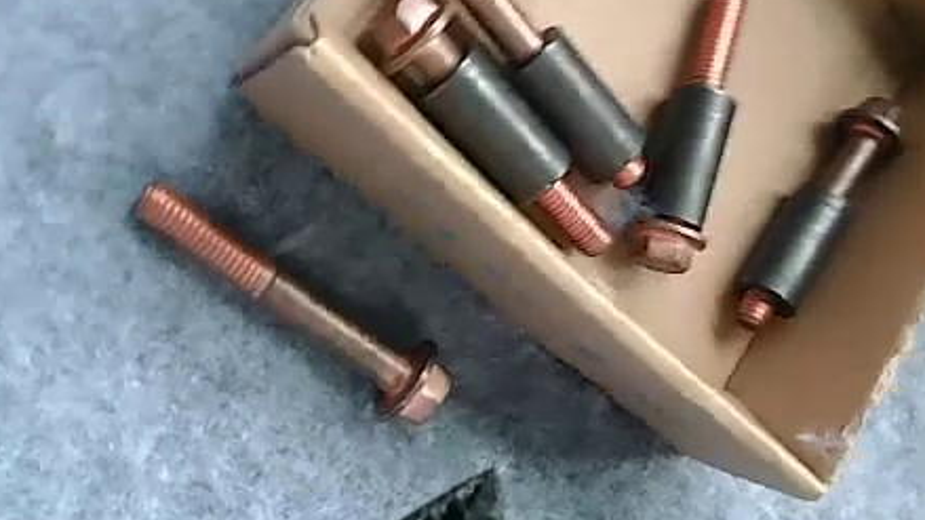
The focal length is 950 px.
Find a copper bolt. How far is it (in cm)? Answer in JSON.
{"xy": [283, 295], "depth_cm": 19.8}
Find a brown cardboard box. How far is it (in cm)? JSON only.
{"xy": [609, 348], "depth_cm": 19.8}
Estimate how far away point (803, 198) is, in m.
0.26
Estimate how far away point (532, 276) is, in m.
0.18
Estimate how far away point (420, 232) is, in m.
0.21
